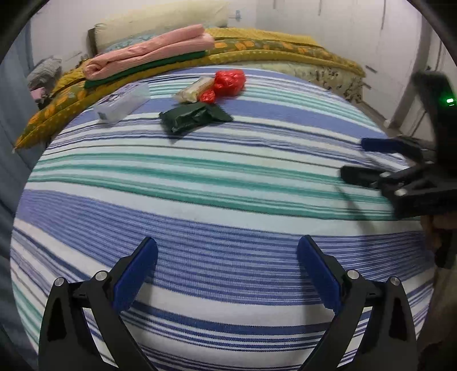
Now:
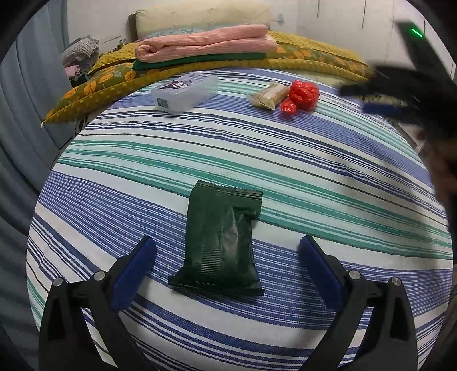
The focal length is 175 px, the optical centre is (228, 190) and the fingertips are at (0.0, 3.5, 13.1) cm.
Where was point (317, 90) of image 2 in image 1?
[241, 75]
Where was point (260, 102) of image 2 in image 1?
[183, 98]
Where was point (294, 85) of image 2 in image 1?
[217, 75]
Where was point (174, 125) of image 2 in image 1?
[109, 133]
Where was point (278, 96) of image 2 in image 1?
[201, 89]
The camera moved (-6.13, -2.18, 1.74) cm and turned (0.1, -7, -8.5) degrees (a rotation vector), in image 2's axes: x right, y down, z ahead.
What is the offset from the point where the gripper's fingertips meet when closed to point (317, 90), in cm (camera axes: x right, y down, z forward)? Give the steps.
Match in image 1: (241, 75)
Lens distortion: too large to triangulate
Estimated depth: about 22.3 cm
Right of the camera: about 14.5 cm
Down from the camera: about -16.4 cm
From the fingertips = (right, down, depth) - fingertips = (14.5, -16.4, 22.3) - (0.0, 3.5, 13.1) = (14.5, -19.9, 9.2) cm
Between the fingers? no
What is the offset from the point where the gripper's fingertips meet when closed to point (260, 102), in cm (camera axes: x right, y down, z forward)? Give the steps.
Match in image 1: (183, 98)
Lens distortion: too large to triangulate
Estimated depth: about 21.0 cm
Right of the camera: about 4.4 cm
Down from the camera: about -11.8 cm
From the fingertips = (right, down, depth) - fingertips = (4.4, -11.8, 21.0) - (0.0, 3.5, 13.1) = (4.4, -15.3, 7.9) cm
Between the fingers? no
